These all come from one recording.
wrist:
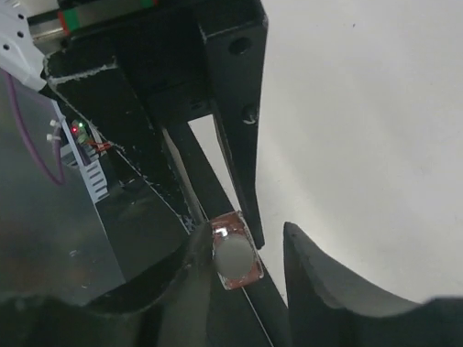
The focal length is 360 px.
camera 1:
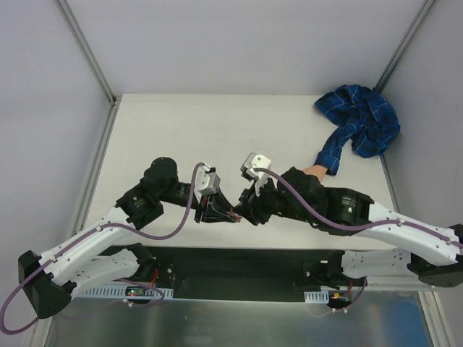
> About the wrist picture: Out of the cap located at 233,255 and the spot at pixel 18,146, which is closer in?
The cap located at 233,255
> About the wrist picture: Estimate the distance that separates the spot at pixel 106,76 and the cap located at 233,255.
9.2 centimeters
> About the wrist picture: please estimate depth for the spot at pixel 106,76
11.5 centimeters
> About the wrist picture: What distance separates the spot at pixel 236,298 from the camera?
42.3 centimeters
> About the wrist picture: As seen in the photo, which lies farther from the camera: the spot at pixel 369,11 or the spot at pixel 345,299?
The spot at pixel 369,11
